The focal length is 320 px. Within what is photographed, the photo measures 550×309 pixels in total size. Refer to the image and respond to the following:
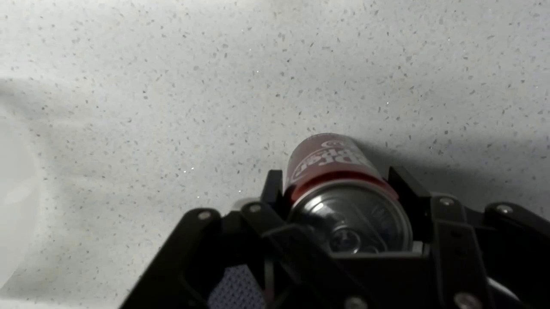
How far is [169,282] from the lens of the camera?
0.09 metres

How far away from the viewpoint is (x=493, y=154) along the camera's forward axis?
23.4 cm

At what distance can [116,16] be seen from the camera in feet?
0.77

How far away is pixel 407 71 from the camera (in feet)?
0.74

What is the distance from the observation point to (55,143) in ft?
0.81

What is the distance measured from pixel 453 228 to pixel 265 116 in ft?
0.53

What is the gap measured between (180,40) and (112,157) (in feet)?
0.34

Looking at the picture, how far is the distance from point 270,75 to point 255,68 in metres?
0.01

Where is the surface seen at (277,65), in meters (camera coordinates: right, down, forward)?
(0.000, -0.067, 0.233)

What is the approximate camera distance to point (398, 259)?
0.10 meters

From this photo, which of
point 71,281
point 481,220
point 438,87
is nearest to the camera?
point 481,220

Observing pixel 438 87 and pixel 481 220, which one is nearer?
pixel 481 220

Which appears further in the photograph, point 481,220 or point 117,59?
point 117,59

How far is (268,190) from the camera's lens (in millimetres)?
142

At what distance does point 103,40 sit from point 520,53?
298 millimetres

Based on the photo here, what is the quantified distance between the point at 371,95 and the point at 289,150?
0.07 meters

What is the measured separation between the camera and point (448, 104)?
0.23 meters

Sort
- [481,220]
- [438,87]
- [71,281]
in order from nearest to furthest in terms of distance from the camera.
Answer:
[481,220] → [438,87] → [71,281]

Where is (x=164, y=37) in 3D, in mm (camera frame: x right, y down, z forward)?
(-84, -88, 234)

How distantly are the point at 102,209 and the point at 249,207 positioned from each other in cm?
19.0

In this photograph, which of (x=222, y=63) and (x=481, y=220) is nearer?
(x=481, y=220)

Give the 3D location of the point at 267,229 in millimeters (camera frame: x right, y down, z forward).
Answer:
(-4, 26, 109)

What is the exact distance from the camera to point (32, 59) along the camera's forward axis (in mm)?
238
